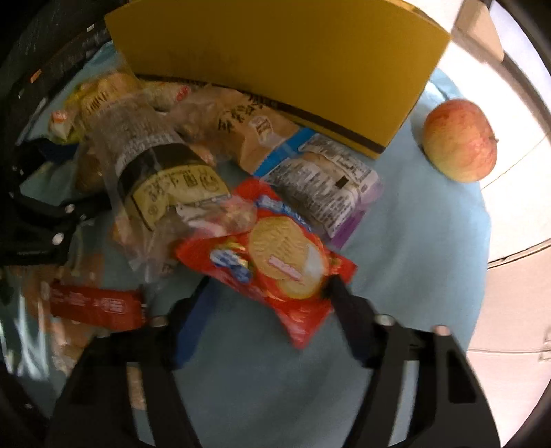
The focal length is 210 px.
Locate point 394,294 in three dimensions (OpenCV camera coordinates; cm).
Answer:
(8.0, 4.5, 11.8)

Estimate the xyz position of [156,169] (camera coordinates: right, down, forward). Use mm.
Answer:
(-45, -22, 71)

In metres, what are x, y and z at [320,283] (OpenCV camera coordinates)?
(0.022, 0.028, 0.096)

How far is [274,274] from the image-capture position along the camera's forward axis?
0.088 m

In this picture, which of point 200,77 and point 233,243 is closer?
point 233,243

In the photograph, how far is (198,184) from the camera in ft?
0.249

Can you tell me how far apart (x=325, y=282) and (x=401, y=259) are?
2.71 inches

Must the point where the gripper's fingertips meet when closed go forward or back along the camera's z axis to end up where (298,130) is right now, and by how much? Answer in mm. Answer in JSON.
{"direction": "forward", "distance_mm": 22}

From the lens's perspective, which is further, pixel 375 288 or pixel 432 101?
pixel 432 101

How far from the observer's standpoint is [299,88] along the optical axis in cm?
12.4

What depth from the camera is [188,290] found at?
0.118 metres

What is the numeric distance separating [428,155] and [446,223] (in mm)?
65

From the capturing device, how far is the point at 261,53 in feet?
0.354

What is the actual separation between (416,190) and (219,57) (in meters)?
0.189

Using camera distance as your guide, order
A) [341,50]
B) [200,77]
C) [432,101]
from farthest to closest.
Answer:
[432,101]
[200,77]
[341,50]

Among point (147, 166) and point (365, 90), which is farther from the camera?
point (365, 90)

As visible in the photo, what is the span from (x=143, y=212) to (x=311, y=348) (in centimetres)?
11.2

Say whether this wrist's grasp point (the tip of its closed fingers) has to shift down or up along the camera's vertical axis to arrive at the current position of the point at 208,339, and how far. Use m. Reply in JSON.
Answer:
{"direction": "down", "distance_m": 0.031}

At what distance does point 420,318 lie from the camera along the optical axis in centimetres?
11.0

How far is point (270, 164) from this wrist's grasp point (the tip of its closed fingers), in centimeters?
7.6

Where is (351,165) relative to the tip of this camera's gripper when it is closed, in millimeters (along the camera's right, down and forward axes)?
(52, -77, 5)

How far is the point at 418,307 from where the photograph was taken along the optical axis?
0.113 m

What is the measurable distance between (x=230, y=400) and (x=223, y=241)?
0.102 metres

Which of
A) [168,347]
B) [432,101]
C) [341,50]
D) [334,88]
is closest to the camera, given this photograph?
[168,347]

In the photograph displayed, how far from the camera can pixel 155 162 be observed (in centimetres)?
7.2

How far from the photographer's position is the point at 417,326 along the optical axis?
10.8cm

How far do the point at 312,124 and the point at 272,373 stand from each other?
175mm
